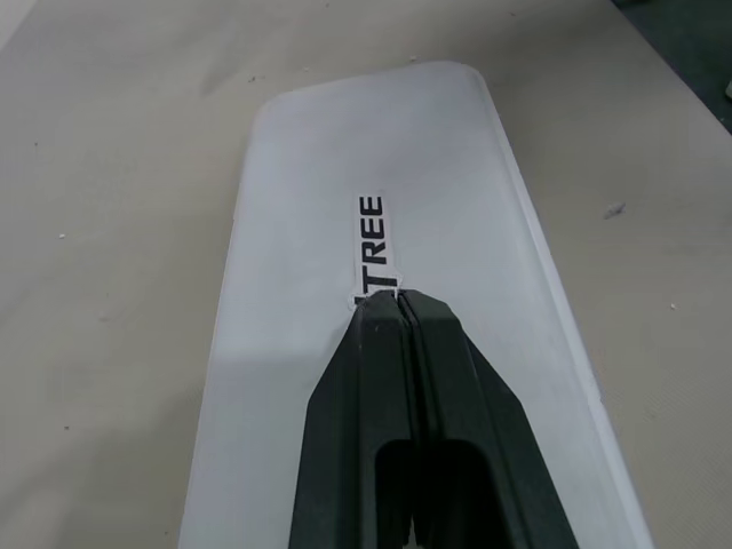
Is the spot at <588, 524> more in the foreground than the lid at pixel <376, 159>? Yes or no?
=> yes
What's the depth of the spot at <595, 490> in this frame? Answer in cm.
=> 8.1 cm
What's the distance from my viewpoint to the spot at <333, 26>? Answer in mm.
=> 250 mm
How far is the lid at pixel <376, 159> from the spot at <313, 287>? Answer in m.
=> 0.048 m
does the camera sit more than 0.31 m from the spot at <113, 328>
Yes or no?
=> no
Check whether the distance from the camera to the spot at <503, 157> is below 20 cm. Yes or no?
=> yes
